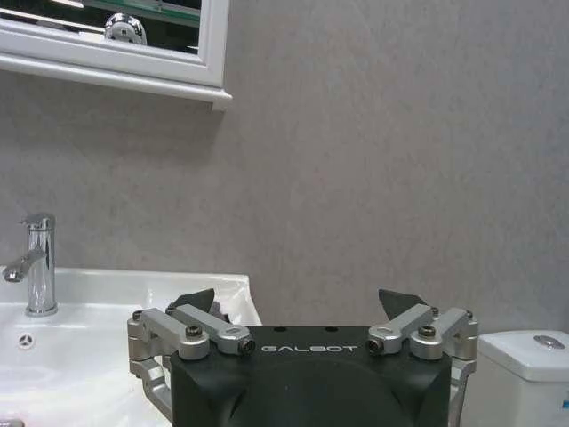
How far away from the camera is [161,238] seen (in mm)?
741

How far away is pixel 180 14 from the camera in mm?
617

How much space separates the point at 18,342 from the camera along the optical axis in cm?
58.6

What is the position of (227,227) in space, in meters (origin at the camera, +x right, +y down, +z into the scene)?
(-0.117, 0.025, 0.771)

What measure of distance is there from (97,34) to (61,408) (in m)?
0.637

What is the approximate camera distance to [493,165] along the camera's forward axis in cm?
90.3

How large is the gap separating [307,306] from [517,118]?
73.9 centimetres

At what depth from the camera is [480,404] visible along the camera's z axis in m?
0.927

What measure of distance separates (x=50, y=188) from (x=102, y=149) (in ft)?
0.416

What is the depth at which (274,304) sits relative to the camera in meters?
0.828

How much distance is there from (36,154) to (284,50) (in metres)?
0.544

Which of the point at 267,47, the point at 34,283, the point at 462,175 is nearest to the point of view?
the point at 34,283

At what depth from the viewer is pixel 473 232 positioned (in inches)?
36.18

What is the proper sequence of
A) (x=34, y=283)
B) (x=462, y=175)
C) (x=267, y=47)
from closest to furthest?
(x=34, y=283), (x=267, y=47), (x=462, y=175)

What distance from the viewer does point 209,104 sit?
0.723m

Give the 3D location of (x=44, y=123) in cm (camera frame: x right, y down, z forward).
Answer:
(-45.3, -17.9, 65.7)

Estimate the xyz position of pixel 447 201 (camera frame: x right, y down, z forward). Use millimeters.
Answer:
(434, -38, 889)

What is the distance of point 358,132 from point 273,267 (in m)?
0.375

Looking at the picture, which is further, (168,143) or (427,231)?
(427,231)

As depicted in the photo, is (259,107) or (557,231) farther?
(557,231)

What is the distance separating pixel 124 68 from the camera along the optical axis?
0.581m

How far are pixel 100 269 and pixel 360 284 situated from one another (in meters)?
0.601

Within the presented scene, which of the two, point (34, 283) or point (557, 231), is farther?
point (557, 231)
